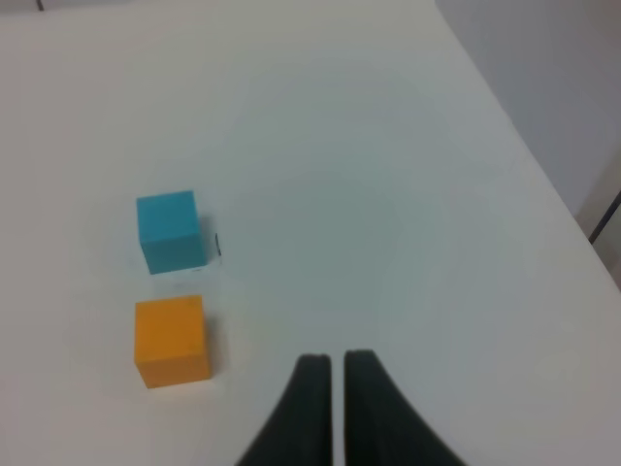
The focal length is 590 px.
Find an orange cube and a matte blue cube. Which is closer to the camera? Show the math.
Orange cube: at (171, 354), depth ≈ 34.9 cm
Matte blue cube: at (169, 227), depth ≈ 40.4 cm
Compare the depths: 34.9 < 40.4
Closer: orange cube
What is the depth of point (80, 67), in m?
0.582
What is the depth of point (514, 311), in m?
0.417
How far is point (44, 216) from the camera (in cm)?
46.0
